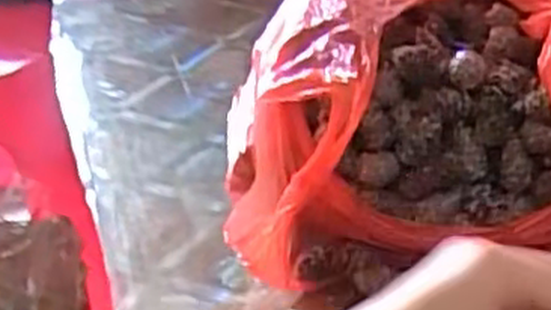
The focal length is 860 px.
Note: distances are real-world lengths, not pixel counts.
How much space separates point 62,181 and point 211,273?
397 millimetres

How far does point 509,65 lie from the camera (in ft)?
1.71

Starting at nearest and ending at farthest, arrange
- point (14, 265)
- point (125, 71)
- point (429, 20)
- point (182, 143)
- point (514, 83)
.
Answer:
point (514, 83) < point (429, 20) < point (182, 143) < point (125, 71) < point (14, 265)

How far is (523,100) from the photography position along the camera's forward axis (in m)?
0.50

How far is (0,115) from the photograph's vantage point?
922mm

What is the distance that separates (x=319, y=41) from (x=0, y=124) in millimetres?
506

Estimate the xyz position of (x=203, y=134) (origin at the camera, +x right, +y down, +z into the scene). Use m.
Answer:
(-0.055, -0.015, 0.699)

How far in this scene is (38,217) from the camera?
3.098 ft

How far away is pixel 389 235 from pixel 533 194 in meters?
0.09

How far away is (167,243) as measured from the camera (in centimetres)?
58.0

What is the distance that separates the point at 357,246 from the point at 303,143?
0.07 m

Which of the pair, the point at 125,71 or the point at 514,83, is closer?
the point at 514,83

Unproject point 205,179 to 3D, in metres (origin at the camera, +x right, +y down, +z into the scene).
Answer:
(-0.050, 0.019, 0.647)

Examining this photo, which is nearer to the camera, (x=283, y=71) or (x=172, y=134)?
(x=283, y=71)

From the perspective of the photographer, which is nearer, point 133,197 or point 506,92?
point 506,92

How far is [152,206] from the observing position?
0.62 m

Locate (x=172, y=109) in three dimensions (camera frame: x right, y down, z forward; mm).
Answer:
(-82, -36, 725)

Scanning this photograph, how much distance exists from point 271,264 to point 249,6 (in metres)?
0.45

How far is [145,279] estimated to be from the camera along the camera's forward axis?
56.1 centimetres

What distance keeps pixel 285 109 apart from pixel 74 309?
1.640 ft

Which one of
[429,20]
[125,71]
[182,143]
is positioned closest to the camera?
[429,20]

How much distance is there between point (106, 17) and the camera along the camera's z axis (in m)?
0.88

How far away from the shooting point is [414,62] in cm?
52.9
